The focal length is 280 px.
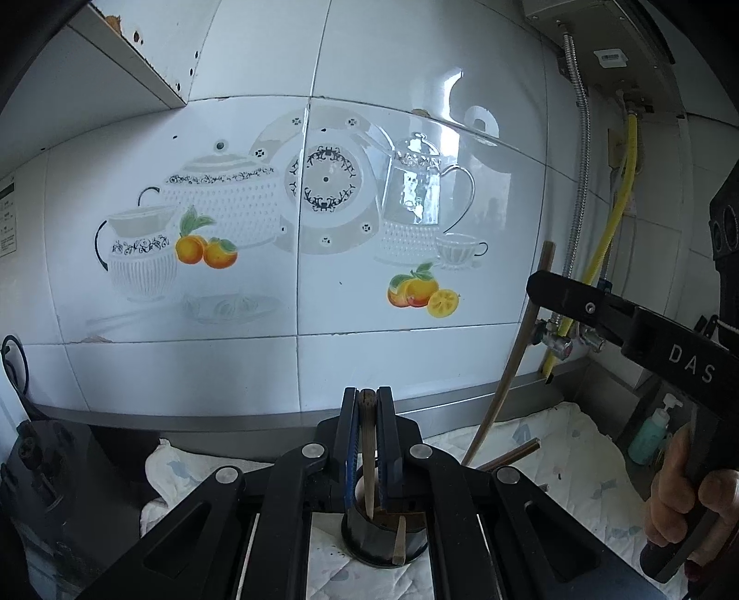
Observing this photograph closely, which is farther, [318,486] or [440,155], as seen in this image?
[440,155]

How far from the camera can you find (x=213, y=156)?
0.652 feet

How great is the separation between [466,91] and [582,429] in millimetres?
623

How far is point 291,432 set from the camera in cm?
31.6

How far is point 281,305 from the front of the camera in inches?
10.99

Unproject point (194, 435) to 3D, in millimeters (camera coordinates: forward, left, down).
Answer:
(274, 211, 138)

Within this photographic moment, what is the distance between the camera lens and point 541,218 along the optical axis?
340mm

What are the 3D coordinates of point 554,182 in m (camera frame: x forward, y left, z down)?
(0.323, -0.276, -0.208)

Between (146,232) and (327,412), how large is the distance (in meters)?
0.296

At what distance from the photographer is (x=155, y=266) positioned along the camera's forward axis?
0.717 feet

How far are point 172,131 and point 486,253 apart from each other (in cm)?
38.0

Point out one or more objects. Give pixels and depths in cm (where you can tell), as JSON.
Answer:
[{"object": "wooden chopstick", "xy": [368, 457]}, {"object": "dark round cup", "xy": [370, 537], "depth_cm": 22.3}, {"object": "dark appliance", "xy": [50, 466]}, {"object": "patterned cloth", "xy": [563, 457], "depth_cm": 38.6}, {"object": "green pump bottle", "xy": [651, 434]}]

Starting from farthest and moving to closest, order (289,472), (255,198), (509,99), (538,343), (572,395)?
1. (572,395)
2. (538,343)
3. (509,99)
4. (255,198)
5. (289,472)

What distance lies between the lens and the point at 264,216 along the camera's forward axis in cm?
23.9

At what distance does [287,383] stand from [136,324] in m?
0.191

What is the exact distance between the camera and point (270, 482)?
6.5 centimetres

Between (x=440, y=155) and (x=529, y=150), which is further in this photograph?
(x=529, y=150)

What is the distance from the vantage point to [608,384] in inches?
18.42
